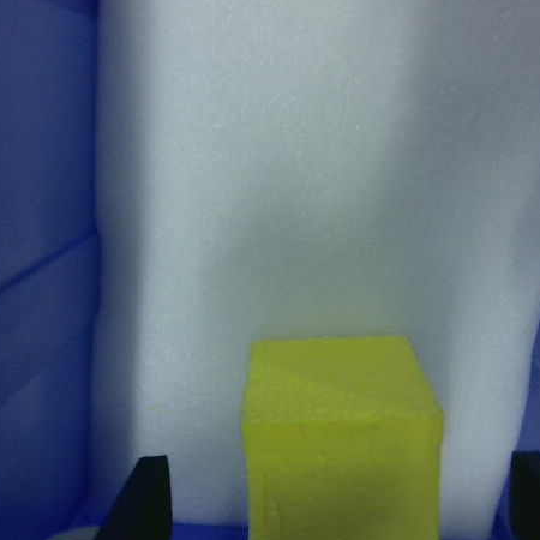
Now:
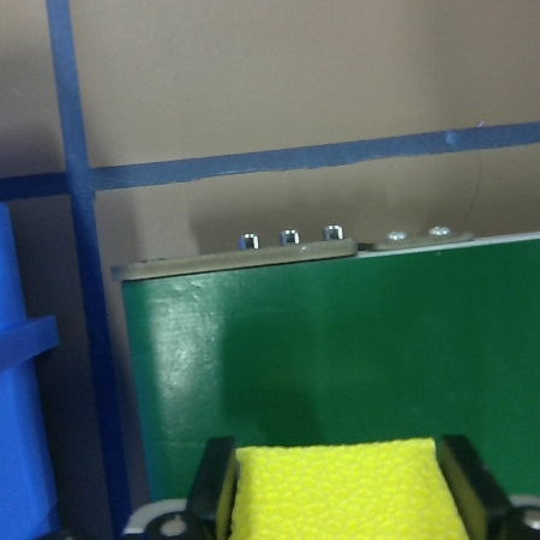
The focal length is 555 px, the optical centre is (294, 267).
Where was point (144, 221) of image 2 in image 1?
out of view
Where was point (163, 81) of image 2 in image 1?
out of view
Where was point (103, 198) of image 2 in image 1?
out of view
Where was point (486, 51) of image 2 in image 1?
out of view
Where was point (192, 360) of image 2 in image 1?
out of view
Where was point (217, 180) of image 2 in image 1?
out of view
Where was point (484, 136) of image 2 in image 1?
out of view
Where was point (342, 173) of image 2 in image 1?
out of view
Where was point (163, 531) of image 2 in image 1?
on the gripper
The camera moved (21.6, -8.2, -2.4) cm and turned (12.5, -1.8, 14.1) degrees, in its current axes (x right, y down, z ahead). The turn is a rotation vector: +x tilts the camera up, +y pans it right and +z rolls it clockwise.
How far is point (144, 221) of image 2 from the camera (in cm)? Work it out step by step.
Same point in image 1: out of view, so can't triangulate
Depth ≈ 24.8 cm
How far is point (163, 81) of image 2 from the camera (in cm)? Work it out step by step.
Same point in image 1: out of view, so can't triangulate
Depth ≈ 24.3 cm
